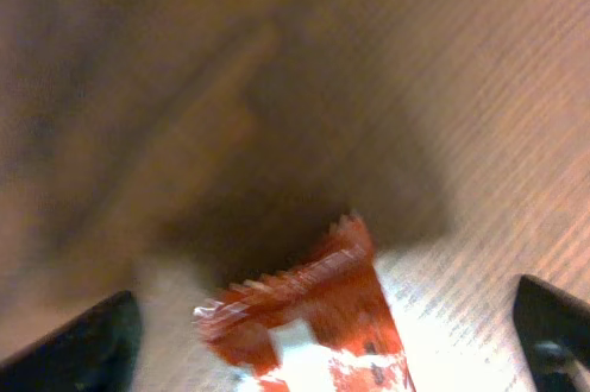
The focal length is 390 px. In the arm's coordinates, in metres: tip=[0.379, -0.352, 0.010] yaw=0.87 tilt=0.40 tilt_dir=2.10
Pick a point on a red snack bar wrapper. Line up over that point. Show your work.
Red snack bar wrapper: pixel (299, 327)
Where the gripper would land: (315, 314)
Offset right in the image ≈ -0.004 m
Offset up in the image ≈ -0.003 m
Image right, in the arm's axes = (cos(yaw), sin(yaw)) = (cos(0.87), sin(0.87)) = (0.645, 0.764)
Image up, in the arm's axes = (-sin(yaw), cos(yaw)) = (-0.764, 0.645)
Move = offset right × image right + offset up × image up = -0.004 × (0.645, 0.764) + (-0.003) × (-0.764, 0.645) = (0.000, -0.005) m
New position = tip + move = (0.379, -0.352) + (0.000, -0.005) = (0.379, -0.357) m
Length of the move = √(0.000² + (-0.005)²) = 0.005 m
Lined up before moving (within 0.02 m)? 0.005 < 0.02, so yes
